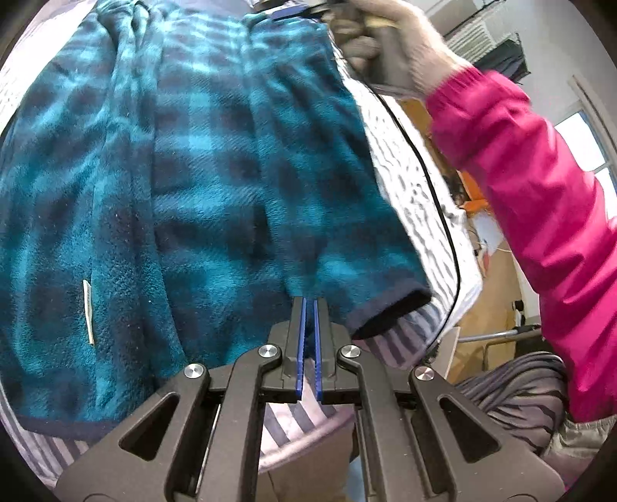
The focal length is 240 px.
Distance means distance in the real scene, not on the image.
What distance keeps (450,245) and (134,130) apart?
1.387ft

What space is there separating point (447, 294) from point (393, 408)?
299 millimetres

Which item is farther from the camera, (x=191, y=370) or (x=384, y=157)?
(x=384, y=157)

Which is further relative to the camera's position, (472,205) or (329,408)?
(472,205)

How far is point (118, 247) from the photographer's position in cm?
9.0

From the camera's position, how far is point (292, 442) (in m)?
0.134

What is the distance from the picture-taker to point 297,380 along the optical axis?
6.7 cm

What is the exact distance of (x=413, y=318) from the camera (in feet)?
0.743

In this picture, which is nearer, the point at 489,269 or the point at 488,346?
the point at 488,346

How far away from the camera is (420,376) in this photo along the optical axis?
0.061 m

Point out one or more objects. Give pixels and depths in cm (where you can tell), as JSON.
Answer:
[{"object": "teal plaid fleece garment", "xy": [216, 185]}, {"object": "black cable", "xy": [433, 193]}, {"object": "dark hem", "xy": [390, 313]}, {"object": "pink sleeve", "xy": [531, 185]}, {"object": "striped bedcover", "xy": [405, 185], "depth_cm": 31.5}]

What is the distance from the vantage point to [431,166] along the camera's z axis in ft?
1.291

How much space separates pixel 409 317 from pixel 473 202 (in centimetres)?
170.4

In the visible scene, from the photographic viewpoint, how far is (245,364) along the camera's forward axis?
0.069m

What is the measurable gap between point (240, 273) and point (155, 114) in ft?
0.450

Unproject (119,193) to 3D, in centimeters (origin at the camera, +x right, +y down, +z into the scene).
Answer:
(-10.3, -2.7, 9.6)

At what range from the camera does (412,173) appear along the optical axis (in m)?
0.338

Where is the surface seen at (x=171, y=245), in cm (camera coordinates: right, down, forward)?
(-8.1, 0.1, 12.2)
